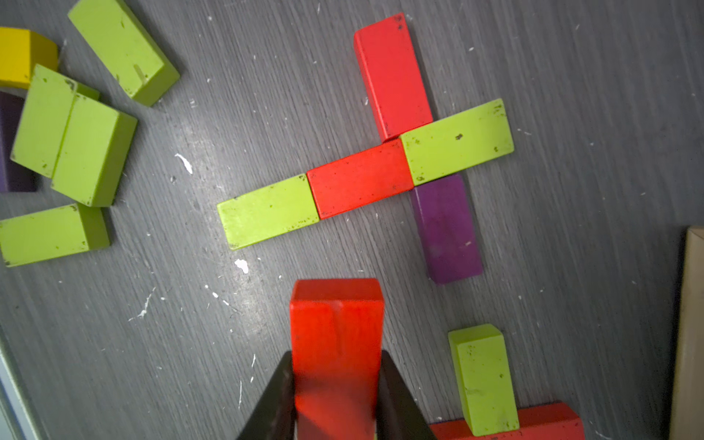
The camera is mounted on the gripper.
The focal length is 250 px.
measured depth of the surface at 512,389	15.2 centimeters
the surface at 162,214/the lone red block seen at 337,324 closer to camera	The lone red block seen at 337,324
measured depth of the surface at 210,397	17.8 centimeters
